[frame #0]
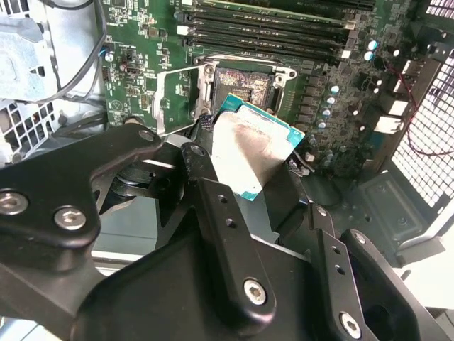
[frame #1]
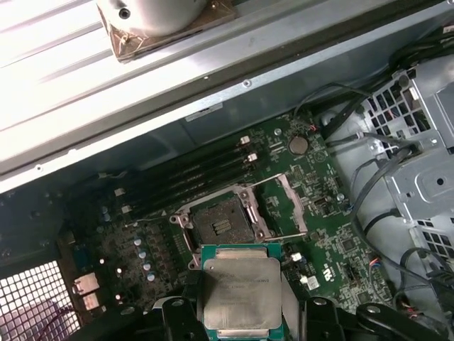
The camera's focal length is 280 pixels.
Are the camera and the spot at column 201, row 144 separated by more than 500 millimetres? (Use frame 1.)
No
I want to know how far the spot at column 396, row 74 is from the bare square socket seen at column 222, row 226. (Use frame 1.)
228 millimetres
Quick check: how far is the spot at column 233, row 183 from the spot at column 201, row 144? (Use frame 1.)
56 millimetres
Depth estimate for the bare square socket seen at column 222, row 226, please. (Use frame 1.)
311 millimetres
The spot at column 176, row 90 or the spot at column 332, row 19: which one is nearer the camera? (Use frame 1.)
The spot at column 176, row 90
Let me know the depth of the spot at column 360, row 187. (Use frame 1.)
326 millimetres
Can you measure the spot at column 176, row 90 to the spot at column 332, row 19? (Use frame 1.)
266 millimetres
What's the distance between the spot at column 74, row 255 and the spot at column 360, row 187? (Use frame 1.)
330 millimetres
